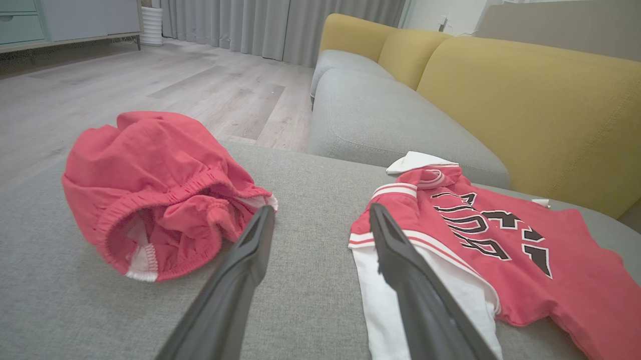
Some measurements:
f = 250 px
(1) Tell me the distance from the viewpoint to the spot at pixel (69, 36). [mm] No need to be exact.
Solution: 1575
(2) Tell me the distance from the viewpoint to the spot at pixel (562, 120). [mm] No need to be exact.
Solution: 613
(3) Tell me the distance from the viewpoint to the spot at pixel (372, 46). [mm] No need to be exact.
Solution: 2514
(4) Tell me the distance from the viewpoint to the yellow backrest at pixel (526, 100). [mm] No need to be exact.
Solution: 732
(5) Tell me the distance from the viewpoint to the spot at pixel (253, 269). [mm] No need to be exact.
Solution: 78
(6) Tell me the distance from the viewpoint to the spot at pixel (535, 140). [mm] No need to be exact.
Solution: 677
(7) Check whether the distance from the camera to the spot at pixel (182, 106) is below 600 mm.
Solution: no
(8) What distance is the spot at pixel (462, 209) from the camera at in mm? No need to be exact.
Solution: 323
